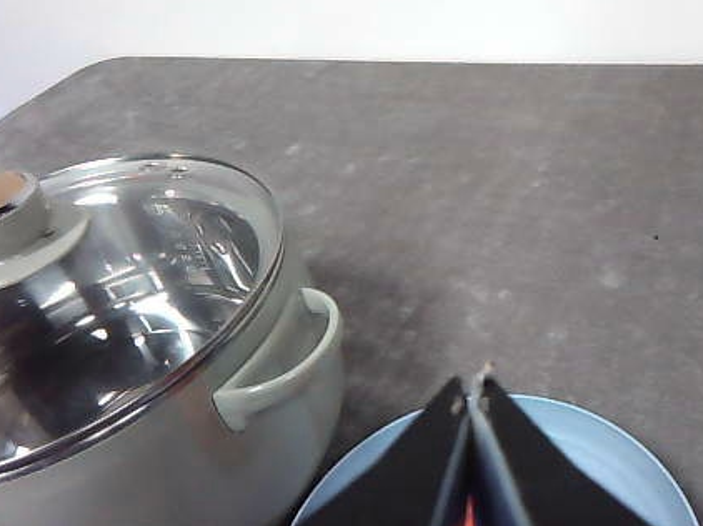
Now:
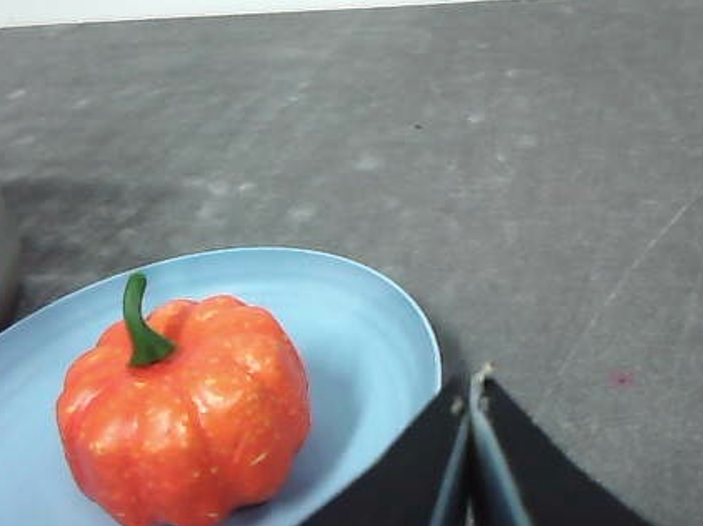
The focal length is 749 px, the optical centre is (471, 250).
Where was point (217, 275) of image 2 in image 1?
hidden
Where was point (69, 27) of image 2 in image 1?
[323, 66]
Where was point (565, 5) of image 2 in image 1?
out of view
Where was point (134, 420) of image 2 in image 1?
out of view
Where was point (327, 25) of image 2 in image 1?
[558, 86]
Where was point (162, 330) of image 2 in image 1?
hidden
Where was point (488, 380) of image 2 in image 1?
on the gripper
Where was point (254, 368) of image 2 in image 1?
out of view
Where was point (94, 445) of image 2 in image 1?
out of view
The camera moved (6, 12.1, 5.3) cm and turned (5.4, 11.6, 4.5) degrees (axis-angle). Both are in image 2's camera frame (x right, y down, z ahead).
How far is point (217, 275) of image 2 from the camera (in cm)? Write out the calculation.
Same point in image 1: hidden, so can't triangulate
Depth ≈ 35.2 cm
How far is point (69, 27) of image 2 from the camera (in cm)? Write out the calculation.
Same point in image 1: (323, 66)
Lens distortion: small
With the camera's turn undone = (323, 66) rotated by (-5.4, -11.6, -4.5) degrees = (149, 149)
Shift in y = 149 - 27 = 122 px
Pixels from centre = 149 - 250 = -101 px
Depth = (focal length × move down - pixels from centre × move ahead) / shift = (749 × 12.1 - (-101) × 5.3) / 122 = (9062.9 - (-535.3)) / 122 = 9598.2 / 122 = 78.7 cm
